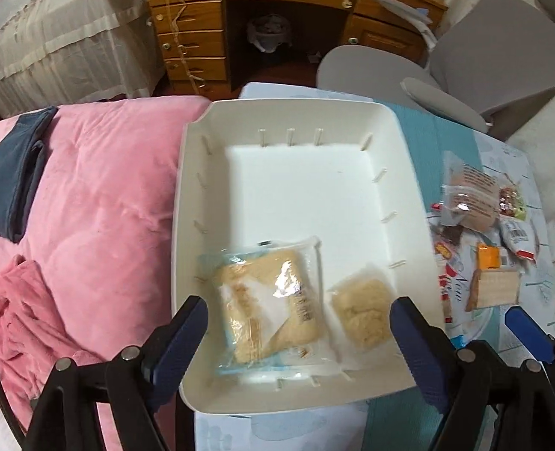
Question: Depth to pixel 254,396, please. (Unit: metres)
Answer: 0.207 metres from the camera.

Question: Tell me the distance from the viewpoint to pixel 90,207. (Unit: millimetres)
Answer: The camera is 448 millimetres from pixel 90,207.

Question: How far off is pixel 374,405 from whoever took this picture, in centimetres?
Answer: It's roughly 24.7 centimetres from the lens.

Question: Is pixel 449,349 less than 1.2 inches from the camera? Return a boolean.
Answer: False

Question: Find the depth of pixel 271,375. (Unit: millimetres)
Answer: Depth: 256 millimetres.

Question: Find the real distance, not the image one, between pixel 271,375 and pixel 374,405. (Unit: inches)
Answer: Straight line: 5.2 inches.

